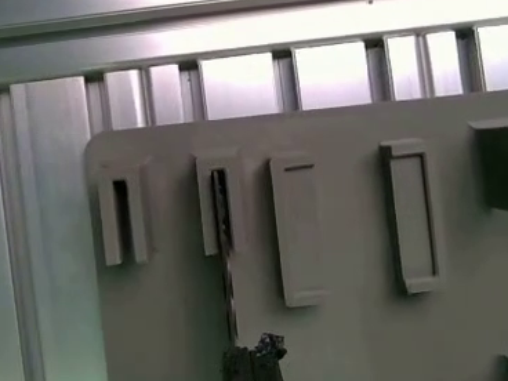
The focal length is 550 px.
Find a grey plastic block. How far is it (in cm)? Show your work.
Position in the image: (413, 199)
Opposite edges: (406, 139), (424, 291)
Size in the image = sqrt((424 - 406)^2 + (291 - 139)^2) = 153 px
Physical size: about 6.0 cm
Depth = focal length * physical size / size in the image = 550 * 6.0 / 153 = 21.6 cm
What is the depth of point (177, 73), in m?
0.229
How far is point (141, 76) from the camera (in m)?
0.229
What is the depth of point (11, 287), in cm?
22.4
